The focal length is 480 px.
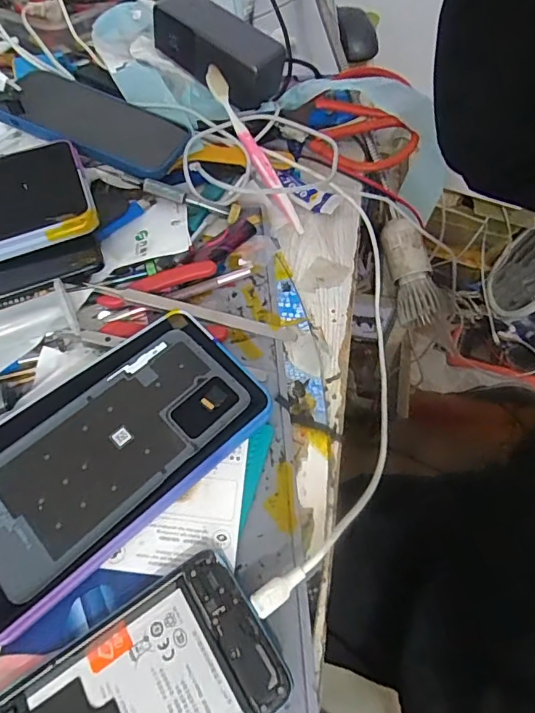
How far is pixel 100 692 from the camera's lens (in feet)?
0.744

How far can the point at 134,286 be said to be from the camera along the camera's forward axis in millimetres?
341

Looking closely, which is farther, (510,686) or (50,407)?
(510,686)

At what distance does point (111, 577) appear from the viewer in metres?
0.257

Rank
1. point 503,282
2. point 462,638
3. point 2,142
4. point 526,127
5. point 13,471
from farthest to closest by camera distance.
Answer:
point 503,282, point 2,142, point 462,638, point 526,127, point 13,471

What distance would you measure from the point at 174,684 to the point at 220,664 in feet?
0.073

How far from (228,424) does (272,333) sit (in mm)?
80

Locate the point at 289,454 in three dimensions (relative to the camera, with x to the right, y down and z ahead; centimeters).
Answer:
(1.3, 5.9, 30.4)

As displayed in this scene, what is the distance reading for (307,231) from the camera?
1.353 ft

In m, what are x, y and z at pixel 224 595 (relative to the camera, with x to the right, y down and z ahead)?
(-0.022, 0.117, 0.248)

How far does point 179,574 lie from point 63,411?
114 mm

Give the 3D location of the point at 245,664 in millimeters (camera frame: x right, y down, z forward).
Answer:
(-11, 141, 234)

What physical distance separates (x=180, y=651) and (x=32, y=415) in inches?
5.82

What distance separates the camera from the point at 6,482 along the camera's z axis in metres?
0.264

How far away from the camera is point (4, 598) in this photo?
23.5 cm

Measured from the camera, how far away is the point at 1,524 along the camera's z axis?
0.254 m

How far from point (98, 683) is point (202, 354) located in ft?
0.579

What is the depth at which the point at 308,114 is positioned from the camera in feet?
1.523

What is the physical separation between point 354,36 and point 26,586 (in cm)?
63.4

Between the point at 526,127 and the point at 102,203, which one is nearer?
the point at 526,127

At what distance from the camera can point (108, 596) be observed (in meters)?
0.252

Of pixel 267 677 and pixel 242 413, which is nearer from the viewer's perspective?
pixel 267 677

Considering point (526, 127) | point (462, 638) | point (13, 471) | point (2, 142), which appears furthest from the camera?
point (2, 142)
